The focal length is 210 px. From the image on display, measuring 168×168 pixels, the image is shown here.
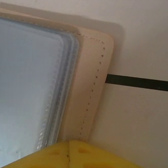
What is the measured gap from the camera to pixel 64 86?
0.288 feet

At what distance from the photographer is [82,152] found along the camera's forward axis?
0.264ft

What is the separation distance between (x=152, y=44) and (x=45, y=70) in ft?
0.145

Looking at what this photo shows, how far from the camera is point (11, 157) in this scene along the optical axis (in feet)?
0.319

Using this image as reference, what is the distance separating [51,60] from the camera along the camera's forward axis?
0.277ft

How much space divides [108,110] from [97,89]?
0.40 inches

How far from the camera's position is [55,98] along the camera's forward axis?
0.290ft

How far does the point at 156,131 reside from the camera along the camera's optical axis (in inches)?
3.41

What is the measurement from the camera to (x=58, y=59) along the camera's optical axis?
8.4cm

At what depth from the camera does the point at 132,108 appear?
87mm

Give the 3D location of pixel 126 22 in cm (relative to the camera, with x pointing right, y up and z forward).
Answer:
(1.7, 2.4, 8.2)

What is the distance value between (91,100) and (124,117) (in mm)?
15

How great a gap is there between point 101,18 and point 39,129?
55mm

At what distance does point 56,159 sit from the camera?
0.239ft

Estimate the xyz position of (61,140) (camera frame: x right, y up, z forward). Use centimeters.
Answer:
(-1.0, -2.6, 9.4)

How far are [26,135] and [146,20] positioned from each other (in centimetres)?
7.1

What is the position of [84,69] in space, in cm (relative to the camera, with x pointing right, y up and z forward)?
(0.0, 0.6, 8.6)
